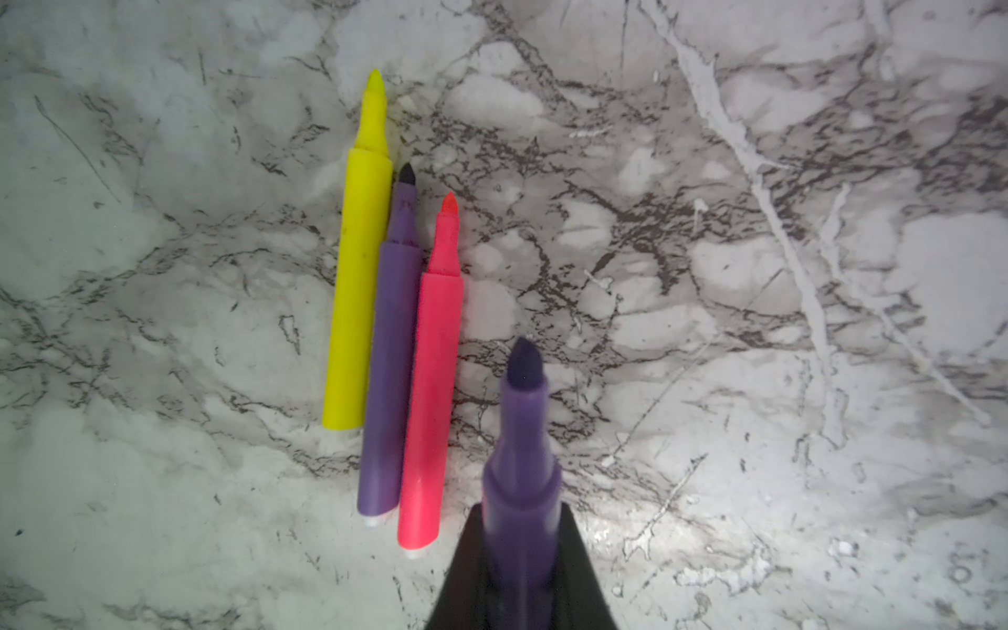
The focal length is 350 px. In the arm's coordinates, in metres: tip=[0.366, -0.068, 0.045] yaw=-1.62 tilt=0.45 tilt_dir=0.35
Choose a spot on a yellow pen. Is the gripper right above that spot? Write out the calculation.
Yellow pen: at (358, 262)
Going straight down, the gripper lands at: (516, 520)
Offset right in the picture ~ -0.060 m
Offset up in the picture ~ 0.068 m
Picture right, in the arm's axes = (cos(yaw), sin(yaw)) = (cos(-1.62), sin(-1.62)) = (-0.049, -0.999)
Picture up, in the arm's axes = (-sin(yaw), cos(yaw)) = (0.999, -0.049)
Move = offset right * picture right + offset up * picture up = -0.060 * (-0.049, -0.999) + 0.068 * (0.999, -0.049) = (0.071, 0.057) m
Goal = tip + move = (0.366, -0.068) + (0.071, 0.057) = (0.437, -0.011) m
Distance to move = sqrt(0.071**2 + 0.057**2) = 0.091 m
Lined up (within 0.02 m)? 0.091 >= 0.02, so no
